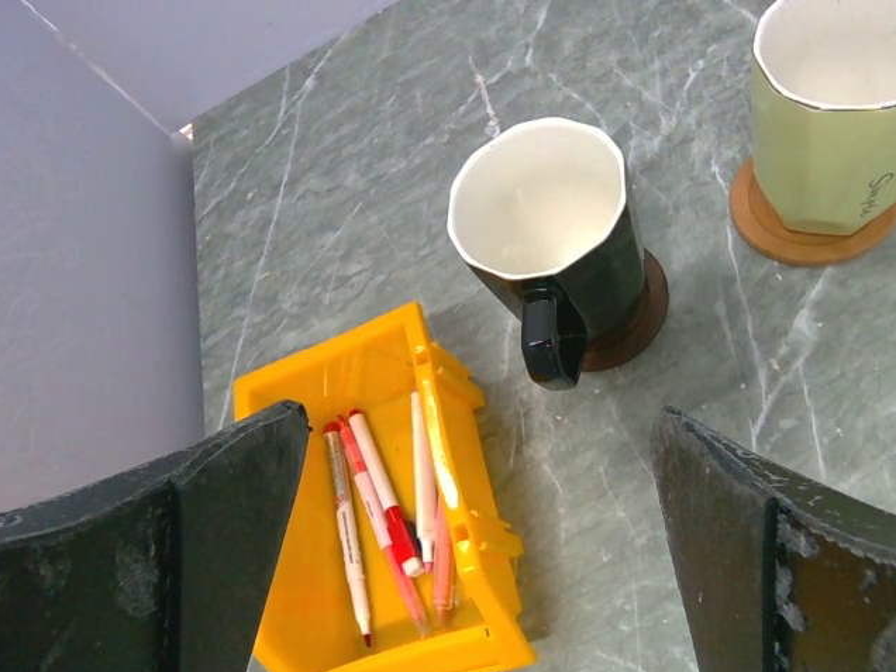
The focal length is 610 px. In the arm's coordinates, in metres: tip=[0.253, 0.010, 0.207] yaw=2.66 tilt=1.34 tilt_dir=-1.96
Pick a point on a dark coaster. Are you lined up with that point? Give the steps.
Dark coaster: at (614, 348)
Where the gripper would land if lowered straight down: (619, 528)
Gap right in the picture ~ 0.006 m
Gap up in the picture ~ 0.096 m
Picture right, in the arm's axes = (cos(yaw), sin(yaw)) = (cos(2.66), sin(2.66)) = (-0.886, 0.463)
Picture up, in the arm's axes = (-sin(yaw), cos(yaw)) = (-0.463, -0.886)
Move = gap right * picture right + gap up * picture up = 0.006 * (-0.886, 0.463) + 0.096 * (-0.463, -0.886) = (-0.050, -0.082) m
New position = tip + move = (0.253, 0.010) + (-0.050, -0.082) = (0.203, -0.072) m
Length of the move = sqrt((-0.050)**2 + (-0.082)**2) = 0.096 m
Lined up (within 0.02 m)? 0.096 >= 0.02, so no
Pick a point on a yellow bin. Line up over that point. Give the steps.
Yellow bin: at (362, 372)
Where the gripper would land if lowered straight down: (619, 528)
Gap right in the picture ~ -0.135 m
Gap up in the picture ~ 0.086 m
Picture right, in the arm's axes = (cos(yaw), sin(yaw)) = (cos(2.66), sin(2.66)) = (-0.886, 0.463)
Picture up, in the arm's axes = (-sin(yaw), cos(yaw)) = (-0.463, -0.886)
Move = gap right * picture right + gap up * picture up = -0.135 * (-0.886, 0.463) + 0.086 * (-0.463, -0.886) = (0.080, -0.139) m
New position = tip + move = (0.253, 0.010) + (0.080, -0.139) = (0.333, -0.129) m
Length of the move = sqrt(0.080**2 + (-0.139)**2) = 0.160 m
Lined up before the move (within 0.02 m)? 0.160 >= 0.02, so no
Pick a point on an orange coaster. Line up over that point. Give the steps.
Orange coaster: at (793, 247)
Where the gripper would land if lowered straight down: (619, 528)
Gap right in the picture ~ 0.108 m
Gap up in the picture ~ 0.145 m
Picture right, in the arm's axes = (cos(yaw), sin(yaw)) = (cos(2.66), sin(2.66)) = (-0.886, 0.463)
Picture up, in the arm's axes = (-sin(yaw), cos(yaw)) = (-0.463, -0.886)
Move = gap right * picture right + gap up * picture up = 0.108 * (-0.886, 0.463) + 0.145 * (-0.463, -0.886) = (-0.163, -0.078) m
New position = tip + move = (0.253, 0.010) + (-0.163, -0.078) = (0.090, -0.068) m
Length of the move = sqrt((-0.163)**2 + (-0.078)**2) = 0.181 m
Lined up before the move (within 0.02 m)? 0.181 >= 0.02, so no
